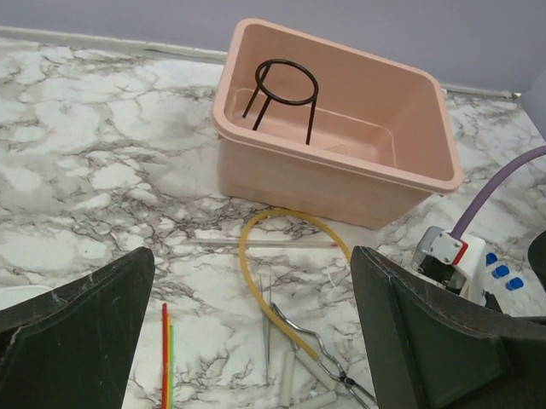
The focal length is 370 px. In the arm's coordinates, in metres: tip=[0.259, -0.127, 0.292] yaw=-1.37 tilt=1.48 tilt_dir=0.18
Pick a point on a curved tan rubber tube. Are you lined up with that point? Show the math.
Curved tan rubber tube: at (277, 212)
Where the gripper would land if it went straight down: (191, 380)
Error right in the image ≈ 0.091 m
Error up in the image ≈ 0.212 m
Image right, in the arm's axes = (cos(yaw), sin(yaw)) = (cos(-1.37), sin(-1.37)) = (0.199, -0.980)
Image up, in the arm's axes = (-sin(yaw), cos(yaw)) = (0.980, 0.199)
Move = error right * image right + error up * image up = 0.091 * (0.199, -0.980) + 0.212 * (0.980, 0.199) = (0.226, -0.047) m
Target = tip + move = (0.259, -0.127) + (0.226, -0.047) = (0.485, -0.174) m
Distance to move = sqrt(0.226^2 + (-0.047)^2) = 0.231 m
Lined up (within 0.02 m)? 0.231 >= 0.02, so no
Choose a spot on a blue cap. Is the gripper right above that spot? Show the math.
Blue cap: at (516, 283)
Where the gripper would land if it went straight down: (191, 380)
Error right in the image ≈ 0.361 m
Error up in the image ≈ 0.102 m
Image right, in the arm's axes = (cos(yaw), sin(yaw)) = (cos(-1.37), sin(-1.37)) = (0.199, -0.980)
Image up, in the arm's axes = (-sin(yaw), cos(yaw)) = (0.980, 0.199)
Move = error right * image right + error up * image up = 0.361 * (0.199, -0.980) + 0.102 * (0.980, 0.199) = (0.172, -0.333) m
Target = tip + move = (0.259, -0.127) + (0.172, -0.333) = (0.431, -0.460) m
Distance to move = sqrt(0.172^2 + (-0.333)^2) = 0.375 m
Lined up (within 0.02 m)? 0.375 >= 0.02, so no
